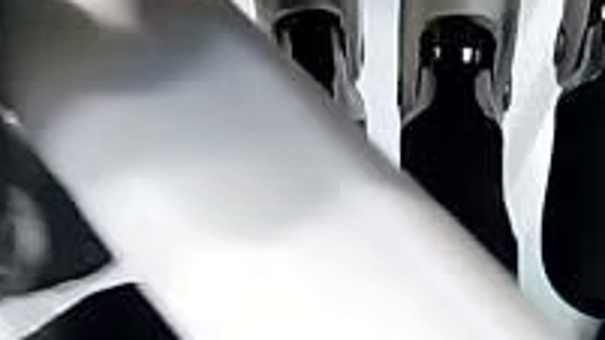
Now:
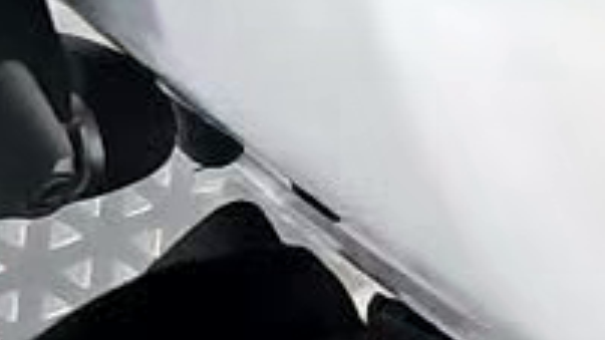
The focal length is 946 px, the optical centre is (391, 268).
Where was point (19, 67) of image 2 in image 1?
on the gripper
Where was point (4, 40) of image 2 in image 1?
on the gripper
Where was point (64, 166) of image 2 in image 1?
on the gripper
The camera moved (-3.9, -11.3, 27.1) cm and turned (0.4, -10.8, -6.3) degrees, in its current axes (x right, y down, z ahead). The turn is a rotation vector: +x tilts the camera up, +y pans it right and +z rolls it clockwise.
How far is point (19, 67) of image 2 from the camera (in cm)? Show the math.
Match in image 1: it moves with the camera, so can't triangulate
Depth by eye ~ 7.7 cm
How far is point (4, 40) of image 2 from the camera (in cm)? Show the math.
Match in image 1: it moves with the camera, so can't triangulate
Depth by eye ~ 7.3 cm
